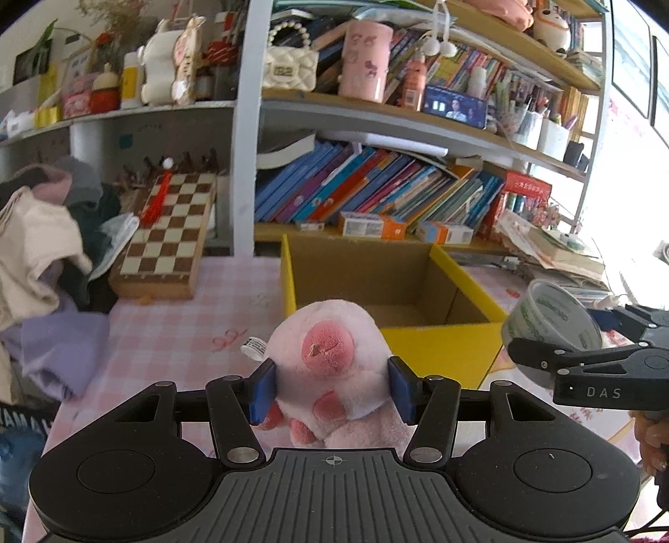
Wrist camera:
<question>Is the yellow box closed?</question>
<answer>No, it's open.</answer>
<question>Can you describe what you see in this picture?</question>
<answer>A pink plush toy is between my gripper's jaws over a table with a checked cloth, with an open yellow box, a chessboard, a pile of clothes and shelves full of books behind it, and a second gripper with a roll of tape at the right.</answer>
<question>farther from camera: the pink plush pig located at (330, 355) or the spot at (382, 167)?</question>
<answer>spot at (382, 167)</answer>
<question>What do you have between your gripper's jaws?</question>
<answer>A pink plush pig.</answer>
<question>Quick one: the pink checked cloth located at (176, 326) nearer the lens than the spot at (218, 265)? Reply YES or NO.</question>
<answer>YES</answer>
<question>Find the difference in distance from the camera, the chessboard located at (172, 234) versus the yellow cardboard box located at (439, 347). Report lengths in centimeters. Number only.</question>
<answer>17.7</answer>
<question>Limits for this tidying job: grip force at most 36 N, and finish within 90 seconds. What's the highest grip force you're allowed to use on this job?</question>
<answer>36 N.</answer>
